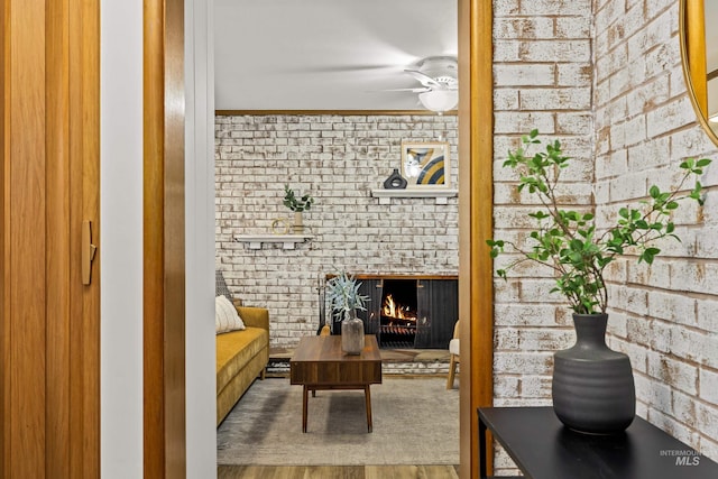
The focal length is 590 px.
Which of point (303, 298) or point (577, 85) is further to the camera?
point (303, 298)

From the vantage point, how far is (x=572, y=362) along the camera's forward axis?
1.20 metres

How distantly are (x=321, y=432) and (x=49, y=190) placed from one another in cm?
284

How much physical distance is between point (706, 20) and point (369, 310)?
16.5 ft

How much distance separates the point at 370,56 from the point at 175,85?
3136 mm

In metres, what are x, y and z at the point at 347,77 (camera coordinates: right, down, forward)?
(-0.10, -1.39, 5.07)

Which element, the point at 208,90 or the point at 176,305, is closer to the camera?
the point at 176,305

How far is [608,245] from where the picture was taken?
46.4 inches

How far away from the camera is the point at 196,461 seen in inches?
73.0

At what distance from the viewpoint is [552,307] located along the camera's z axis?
5.39 ft

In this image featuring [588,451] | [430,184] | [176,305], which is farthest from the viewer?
[430,184]

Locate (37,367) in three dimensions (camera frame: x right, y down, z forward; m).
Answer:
(-0.73, 0.29, 1.34)

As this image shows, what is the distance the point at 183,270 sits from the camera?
165cm

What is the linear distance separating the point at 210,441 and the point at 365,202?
427 centimetres

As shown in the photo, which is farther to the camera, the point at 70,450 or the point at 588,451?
the point at 70,450

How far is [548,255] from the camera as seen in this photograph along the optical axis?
128cm

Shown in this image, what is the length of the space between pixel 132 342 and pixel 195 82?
2.93 feet

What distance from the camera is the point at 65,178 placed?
1354 mm

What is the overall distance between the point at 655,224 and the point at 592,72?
67cm

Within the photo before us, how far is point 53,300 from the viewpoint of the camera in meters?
1.35

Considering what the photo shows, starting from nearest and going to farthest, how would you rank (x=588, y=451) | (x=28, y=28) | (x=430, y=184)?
(x=588, y=451)
(x=28, y=28)
(x=430, y=184)

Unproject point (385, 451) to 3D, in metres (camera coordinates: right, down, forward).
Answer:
(0.15, 1.24, 3.45)

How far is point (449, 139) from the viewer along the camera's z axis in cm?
615
